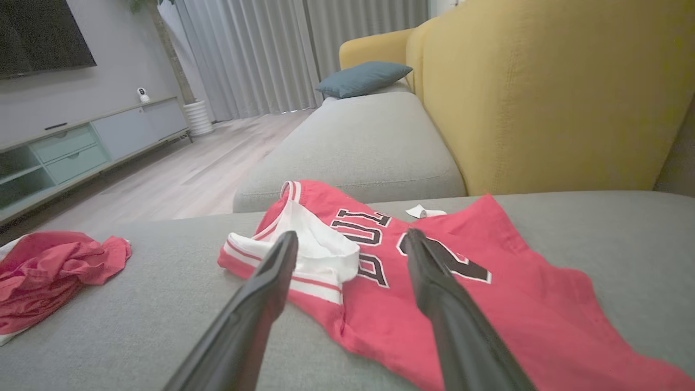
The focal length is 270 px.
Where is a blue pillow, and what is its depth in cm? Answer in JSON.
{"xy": [360, 79], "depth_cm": 152.2}
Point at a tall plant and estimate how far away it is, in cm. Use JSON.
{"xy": [160, 25], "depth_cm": 275.0}
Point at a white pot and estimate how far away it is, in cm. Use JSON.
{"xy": [196, 112], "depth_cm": 304.5}
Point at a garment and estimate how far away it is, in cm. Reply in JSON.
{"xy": [566, 318], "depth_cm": 19.1}
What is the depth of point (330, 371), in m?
0.199
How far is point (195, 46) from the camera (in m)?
3.382
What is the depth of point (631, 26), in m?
0.335
